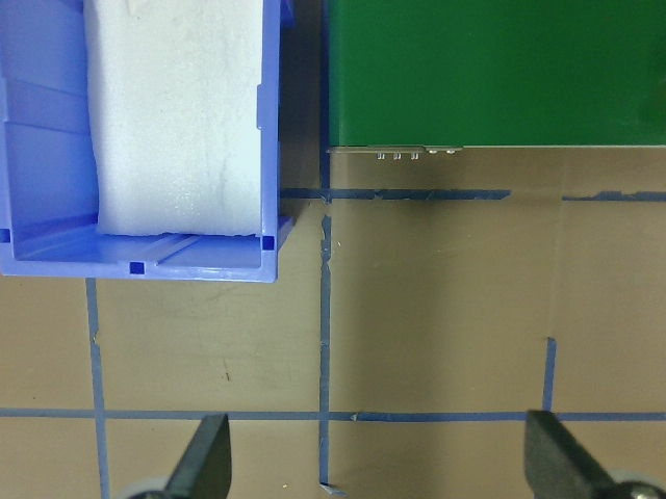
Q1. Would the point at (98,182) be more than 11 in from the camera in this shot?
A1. yes

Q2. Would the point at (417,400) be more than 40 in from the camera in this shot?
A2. no

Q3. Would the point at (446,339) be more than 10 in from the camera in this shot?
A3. yes

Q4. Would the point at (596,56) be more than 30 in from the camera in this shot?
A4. no

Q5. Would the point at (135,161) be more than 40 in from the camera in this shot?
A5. no

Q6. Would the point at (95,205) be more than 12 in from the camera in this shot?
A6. yes

